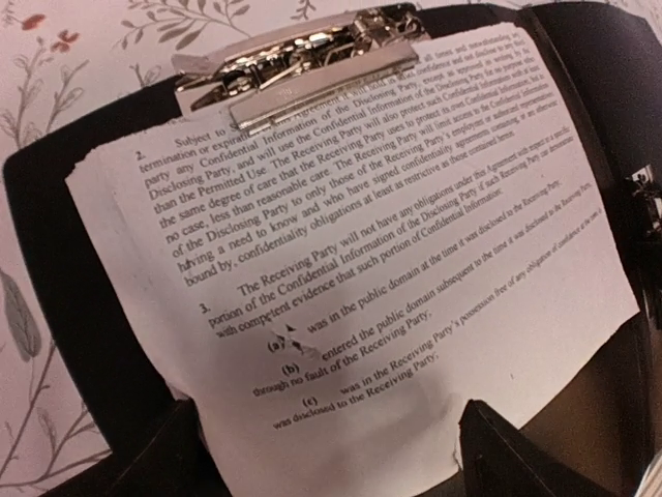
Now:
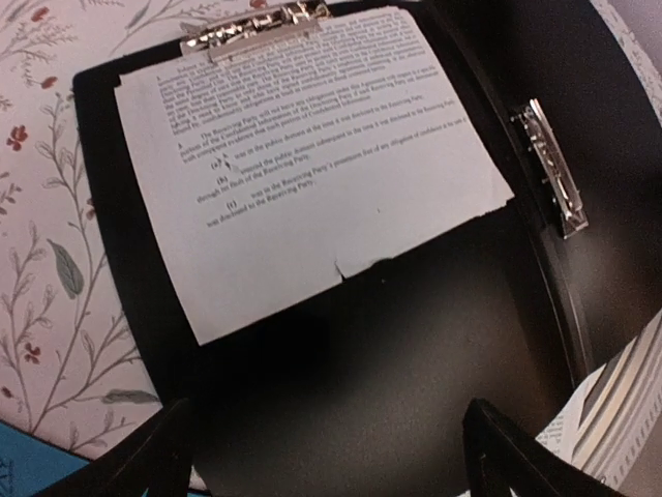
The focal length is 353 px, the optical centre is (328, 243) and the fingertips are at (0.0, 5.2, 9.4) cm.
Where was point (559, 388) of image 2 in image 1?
out of view
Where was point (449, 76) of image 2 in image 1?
[582, 140]
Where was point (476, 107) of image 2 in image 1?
[607, 184]
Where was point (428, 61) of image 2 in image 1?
[561, 118]
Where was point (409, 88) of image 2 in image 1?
[543, 169]
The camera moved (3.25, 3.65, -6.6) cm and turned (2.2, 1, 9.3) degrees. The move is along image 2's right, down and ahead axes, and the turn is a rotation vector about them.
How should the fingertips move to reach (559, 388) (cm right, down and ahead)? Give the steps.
In image 1: out of view, so can't triangulate
Depth ≈ 19.3 cm
Right of the camera ≈ 15.9 cm
Down from the camera ≈ 10.0 cm
From the fingertips = (right, down, depth) − fingertips = (15.9, 10.0, 19.3) − (0.0, 5.2, 9.4) = (15.9, 4.8, 9.9) cm
If I closed now, would that point be between the fingertips? no
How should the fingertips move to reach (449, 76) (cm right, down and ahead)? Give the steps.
In image 1: (582, 140)
Lens distortion: too large to triangulate
Depth ≈ 20.8 cm
Right of the camera ≈ 8.1 cm
Down from the camera ≈ -11.2 cm
From the fingertips = (right, down, depth) − fingertips = (8.1, -11.2, 20.8) − (0.0, 5.2, 9.4) = (8.1, -16.4, 11.4) cm
If I closed now, would that point be between the fingertips? no
